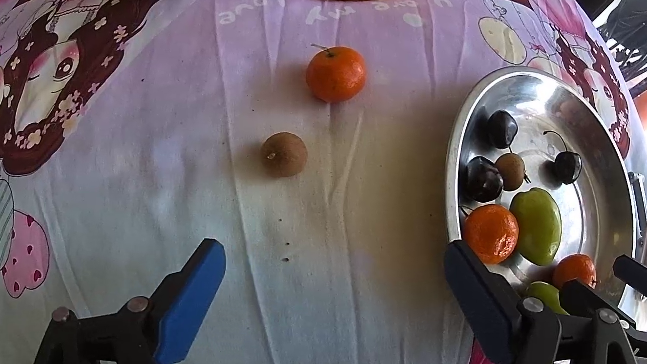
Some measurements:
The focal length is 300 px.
Could you tell me the width of the loose tangerine at x=336, y=74 (centimetres)?
About 3.7 cm.
Tell me if the loose longan at x=283, y=154 is wider than 1.2 cm. Reply YES or NO.
YES.
Report the depth value at the loose tangerine at x=336, y=74. Report lengths in centimetres.
About 17.0 cm.
Give the depth of the table at x=334, y=314 relative to the camera. Report lengths in centimetres.
About 14.4 cm.
